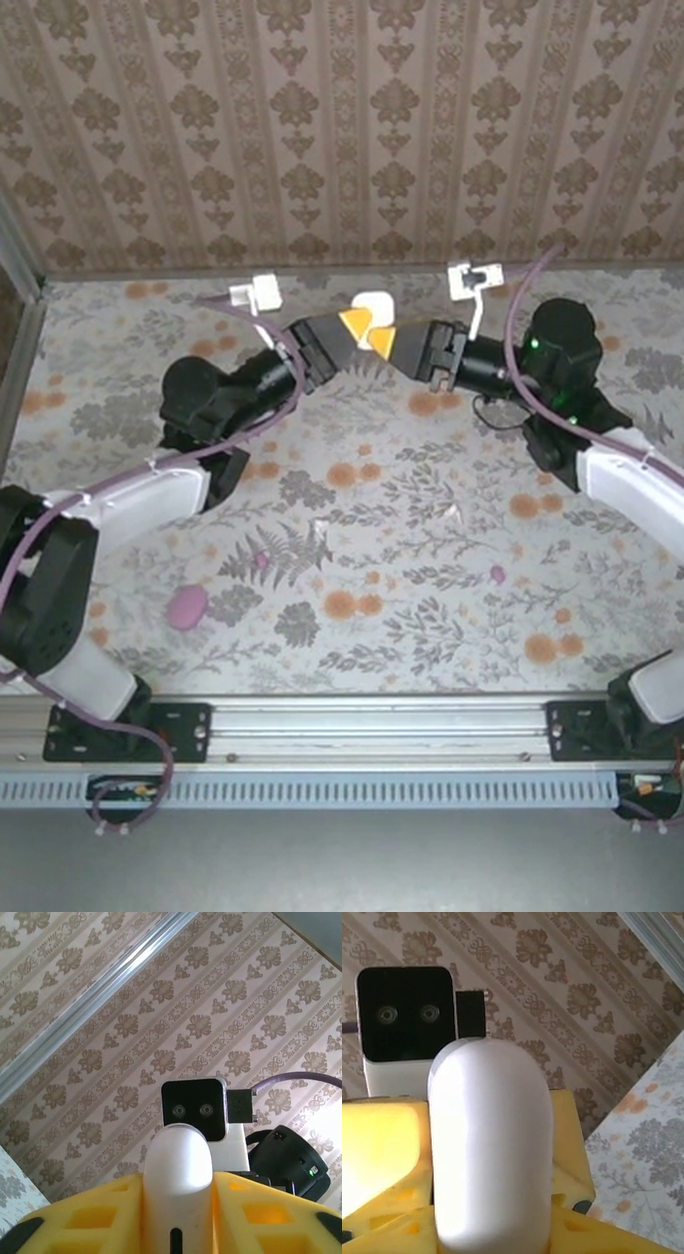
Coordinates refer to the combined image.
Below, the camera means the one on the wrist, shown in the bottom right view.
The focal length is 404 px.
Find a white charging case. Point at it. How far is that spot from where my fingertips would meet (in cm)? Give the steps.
Where the fingertips would meet: pixel (491, 1228), depth ≈ 9.3 cm
White charging case: pixel (488, 1138), depth ≈ 6.6 cm
Ahead = object depth − fingertip depth = 6.6 − 9.3 = -2.7 cm
Right of the fingertips ≈ -0.1 cm
Down from the fingertips ≈ -2.5 cm
Total distance = √(ahead² + right² + down²) = √((-2.7)² + (-0.1)² + (-2.5)²) = 3.7 cm
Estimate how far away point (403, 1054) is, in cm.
17.4
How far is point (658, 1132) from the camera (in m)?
0.583
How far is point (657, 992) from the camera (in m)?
0.774
